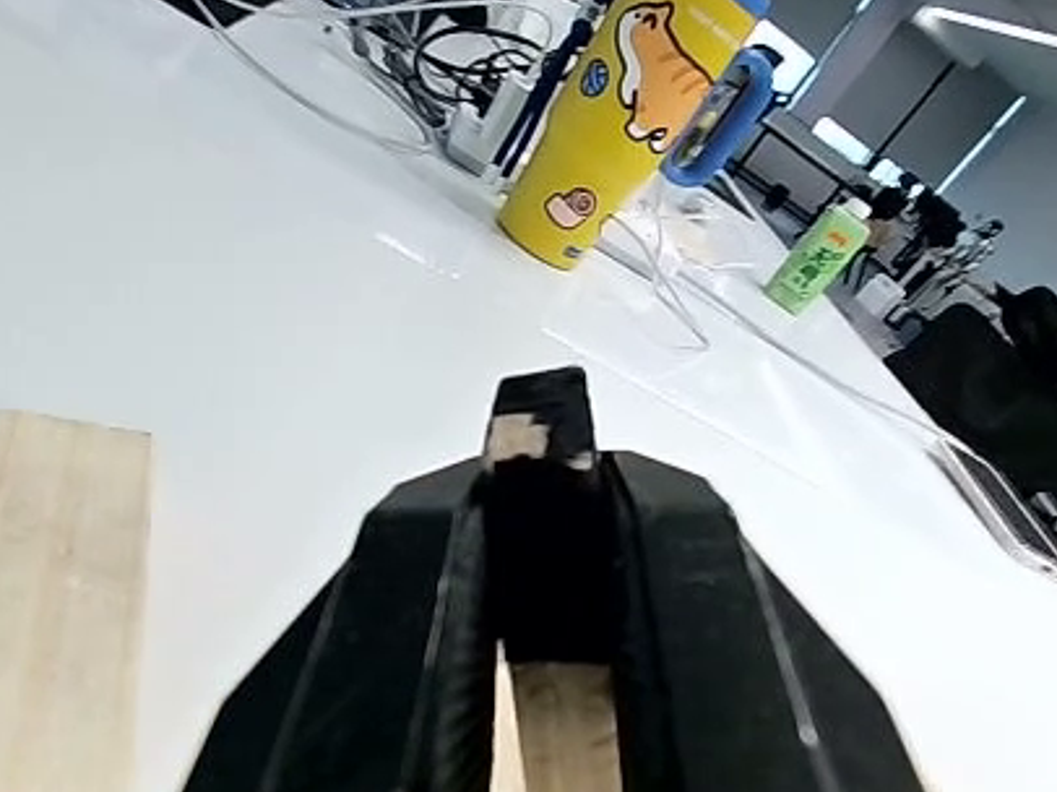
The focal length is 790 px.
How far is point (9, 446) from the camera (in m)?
0.166
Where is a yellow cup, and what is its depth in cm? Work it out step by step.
Pixel: (686, 14)
Edge pixels: (573, 73), (678, 132)
Size in pixels = √((678 − 573)² + (132 − 73)²) = 120 px
Real size ≈ 7.7 cm
Depth = focal length × real size ÷ size in pixels = 790 × 7.7 ÷ 120 = 50.7 cm
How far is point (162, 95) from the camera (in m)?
0.389
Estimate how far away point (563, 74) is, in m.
0.531
